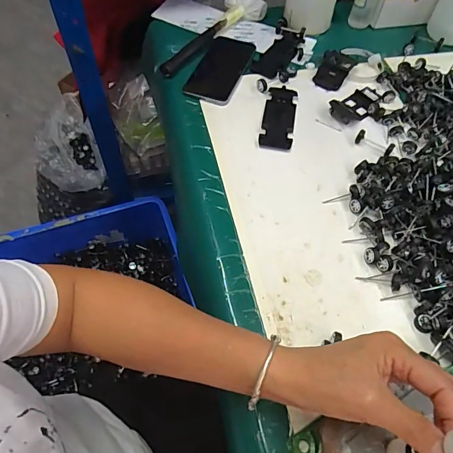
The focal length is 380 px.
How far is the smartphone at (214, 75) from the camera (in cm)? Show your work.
Edges: (236, 39), (202, 99)
Real size across the view ≈ 11.3 cm
Size in pixels = √((236 - 202)² + (99 - 39)²) = 69 px
Depth = focal length · real size / size in pixels = 380 · 11.3 / 69 = 62.2 cm
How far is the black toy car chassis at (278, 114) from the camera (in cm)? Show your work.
Edges: (284, 86), (274, 149)
Real size across the view ≈ 9.6 cm
Size in pixels = √((284 - 274)² + (149 - 86)²) = 64 px
Depth = focal length · real size / size in pixels = 380 · 9.6 / 64 = 57.0 cm
